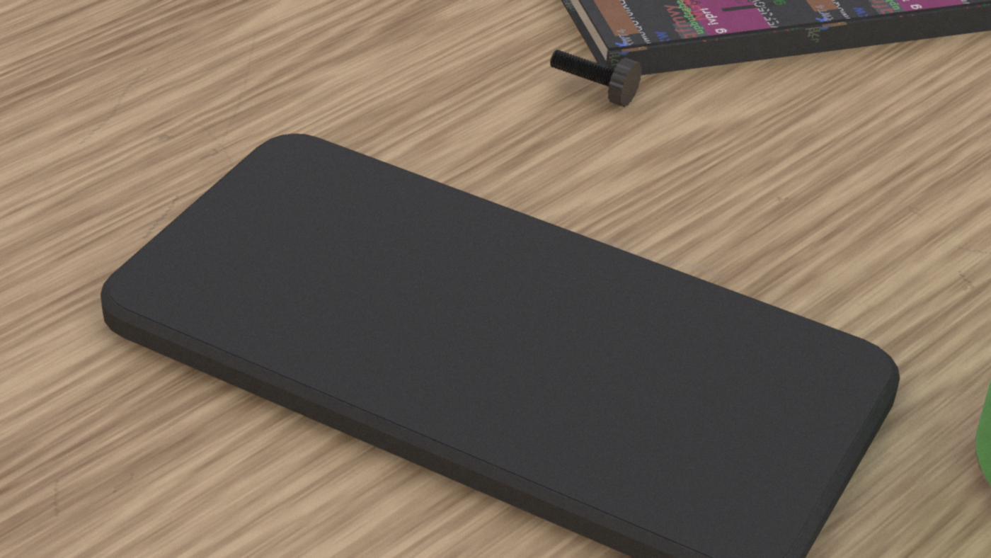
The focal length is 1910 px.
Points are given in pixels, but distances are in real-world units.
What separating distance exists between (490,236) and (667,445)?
74 millimetres

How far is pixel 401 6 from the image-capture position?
518 millimetres

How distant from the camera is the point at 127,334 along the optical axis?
0.407 metres

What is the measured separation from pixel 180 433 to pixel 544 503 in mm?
77

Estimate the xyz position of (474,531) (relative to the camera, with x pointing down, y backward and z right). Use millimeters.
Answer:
(49, -372, -4)

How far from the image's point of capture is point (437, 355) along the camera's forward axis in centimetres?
39.8

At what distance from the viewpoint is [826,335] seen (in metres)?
0.408

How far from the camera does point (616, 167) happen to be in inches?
18.33

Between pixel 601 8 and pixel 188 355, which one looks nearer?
pixel 188 355

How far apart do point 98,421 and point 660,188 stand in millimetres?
148

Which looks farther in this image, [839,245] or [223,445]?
[839,245]

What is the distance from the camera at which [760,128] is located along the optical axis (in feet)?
1.578

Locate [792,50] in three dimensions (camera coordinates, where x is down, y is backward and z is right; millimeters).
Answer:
(-61, -506, 79)

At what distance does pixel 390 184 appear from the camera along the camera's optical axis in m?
0.443

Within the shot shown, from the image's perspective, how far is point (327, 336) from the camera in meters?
0.401

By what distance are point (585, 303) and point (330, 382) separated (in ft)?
0.196

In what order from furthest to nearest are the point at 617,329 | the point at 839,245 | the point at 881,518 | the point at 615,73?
the point at 615,73 → the point at 839,245 → the point at 617,329 → the point at 881,518
